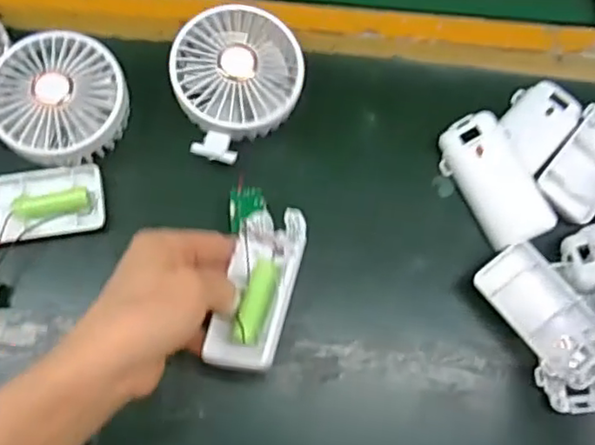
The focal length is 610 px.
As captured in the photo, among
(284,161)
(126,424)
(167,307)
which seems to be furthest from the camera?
(284,161)

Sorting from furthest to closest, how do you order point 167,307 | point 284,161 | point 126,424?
point 284,161
point 126,424
point 167,307

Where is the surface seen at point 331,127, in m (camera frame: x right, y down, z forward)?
(0.024, -0.068, 0.437)

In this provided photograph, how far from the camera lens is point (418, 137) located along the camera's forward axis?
44.0cm

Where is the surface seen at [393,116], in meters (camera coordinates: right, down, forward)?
(0.069, -0.075, 0.440)

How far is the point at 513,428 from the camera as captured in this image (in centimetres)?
39.6

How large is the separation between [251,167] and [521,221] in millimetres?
187

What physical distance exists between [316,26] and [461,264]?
210mm

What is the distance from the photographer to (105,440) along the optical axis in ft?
1.240

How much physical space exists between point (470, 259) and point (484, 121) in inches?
3.80

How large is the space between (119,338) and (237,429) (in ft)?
0.468

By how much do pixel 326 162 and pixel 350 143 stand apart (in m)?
0.022

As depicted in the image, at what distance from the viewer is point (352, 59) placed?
0.447m

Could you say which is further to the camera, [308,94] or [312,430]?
[308,94]

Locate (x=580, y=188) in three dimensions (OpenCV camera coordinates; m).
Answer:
(0.200, -0.024, 0.436)

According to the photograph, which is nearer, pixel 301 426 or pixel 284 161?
pixel 301 426

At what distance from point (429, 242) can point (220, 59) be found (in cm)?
18.7

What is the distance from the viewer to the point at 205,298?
0.311 m

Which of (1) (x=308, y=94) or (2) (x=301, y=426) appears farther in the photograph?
(1) (x=308, y=94)

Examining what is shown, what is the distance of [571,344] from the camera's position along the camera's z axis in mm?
399

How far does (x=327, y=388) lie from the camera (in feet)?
1.299

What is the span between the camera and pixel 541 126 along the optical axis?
0.442 meters

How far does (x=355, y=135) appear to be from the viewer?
1.434 ft
